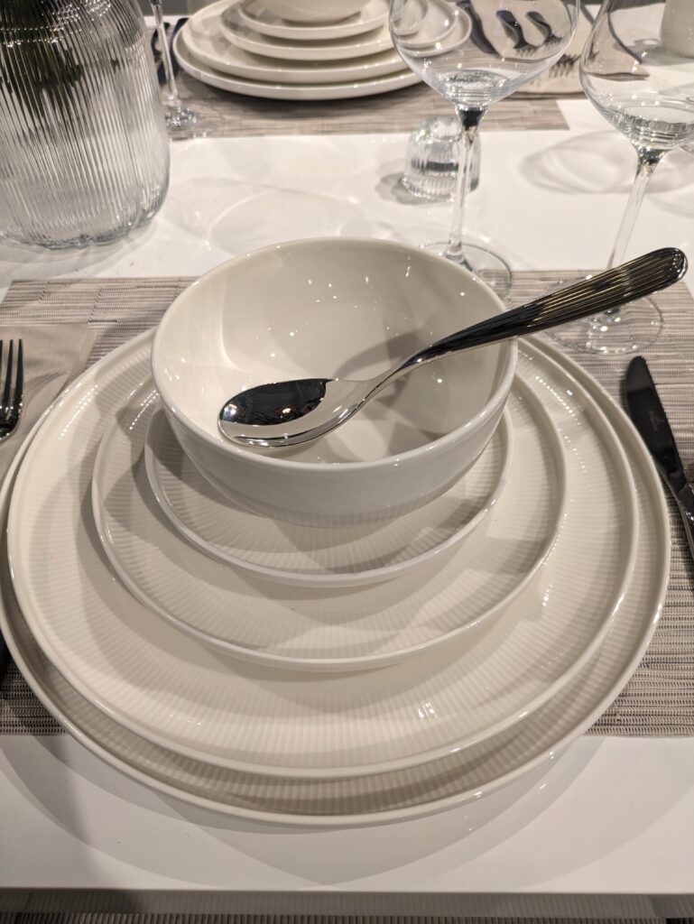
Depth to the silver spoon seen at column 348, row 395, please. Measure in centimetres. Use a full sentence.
The range from the camera to the silver spoon seen at column 348, row 395 is 37.0 cm.

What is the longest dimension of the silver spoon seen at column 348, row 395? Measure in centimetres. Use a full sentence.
Tip to tip, the silver spoon seen at column 348, row 395 measures about 19.3 cm.

